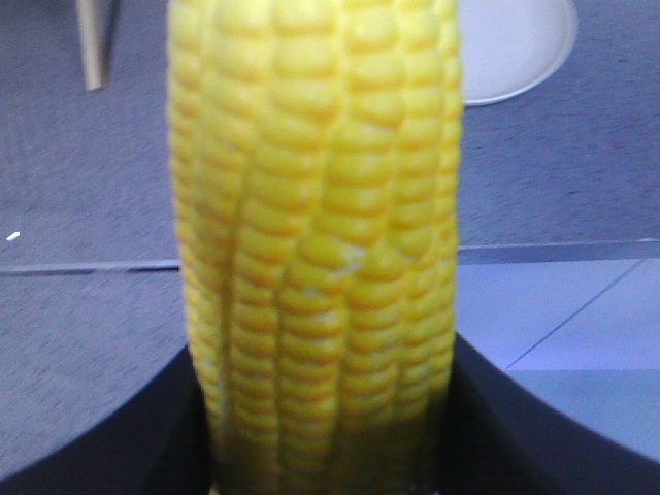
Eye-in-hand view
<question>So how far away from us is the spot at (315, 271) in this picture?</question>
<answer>Roughly 0.080 m.</answer>
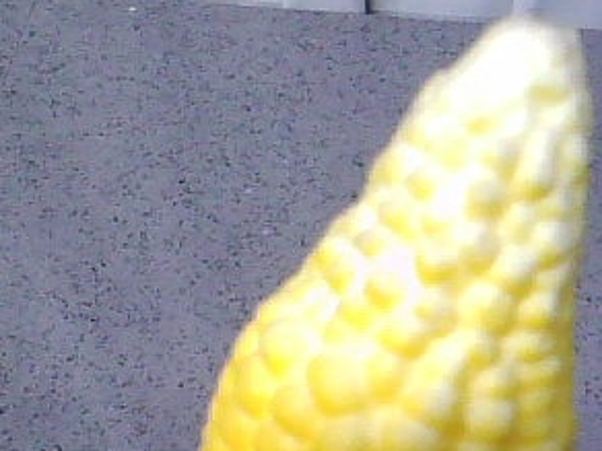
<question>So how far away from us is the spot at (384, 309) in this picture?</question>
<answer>Roughly 0.093 m.</answer>
